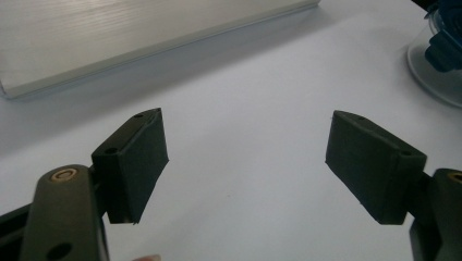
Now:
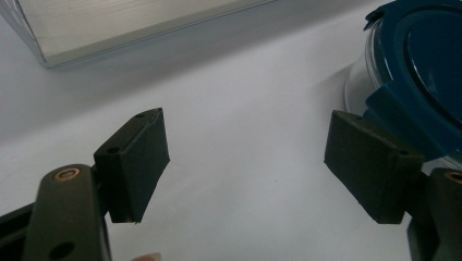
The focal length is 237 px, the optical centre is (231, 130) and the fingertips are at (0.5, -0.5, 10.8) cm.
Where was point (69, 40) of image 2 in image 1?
[31, 73]
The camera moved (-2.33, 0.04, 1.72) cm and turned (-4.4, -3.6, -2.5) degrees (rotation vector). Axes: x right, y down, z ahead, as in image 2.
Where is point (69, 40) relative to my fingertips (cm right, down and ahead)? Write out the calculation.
Same point in image 1: (31, 73)
Lens distortion: small
Without the rotation = (31, 73) rotated by (4.4, 3.6, 2.5) degrees = (54, 48)
Parallax in x = 54 − 69 = -15 px
Pixels from centre = 54 − 231 = -177 px
Depth = (focal length × move right − pixels from centre × move ahead) ÷ parallax = (237 × (-2.33) − (-177) × 1.72) ÷ (-15) = (-552.21 − (-304.44)) ÷ (-15) = -247.77 ÷ (-15) = 16.5 cm
Right of the camera = (x − centre x) × depth ÷ focal length = (69 − 231) × 16.5 ÷ 237 = -11.3 cm
Down from the camera = (y − centre y) × depth ÷ focal length = (40 − 130) × 16.5 ÷ 237 = -6.3 cm
Offset = (right, down, depth) − fingertips = (-11.3, -6.3, 16.5) − (0.5, -0.5, 10.8) = (-11.8, -5.8, 5.7) cm
Is that point where the fingertips would close? no
